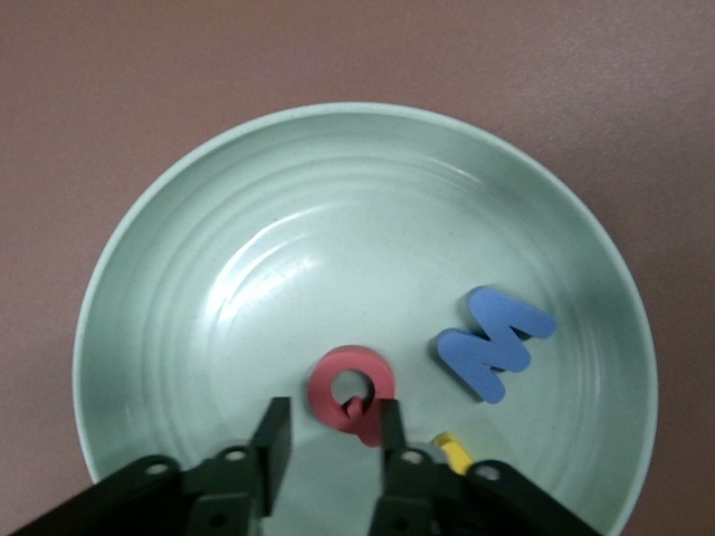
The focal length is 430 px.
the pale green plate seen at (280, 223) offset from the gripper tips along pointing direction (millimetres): 7
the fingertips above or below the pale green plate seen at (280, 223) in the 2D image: below
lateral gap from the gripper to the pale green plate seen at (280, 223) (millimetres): 20 to the left
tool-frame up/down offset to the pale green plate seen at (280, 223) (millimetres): 80 up
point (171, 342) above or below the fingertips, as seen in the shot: above
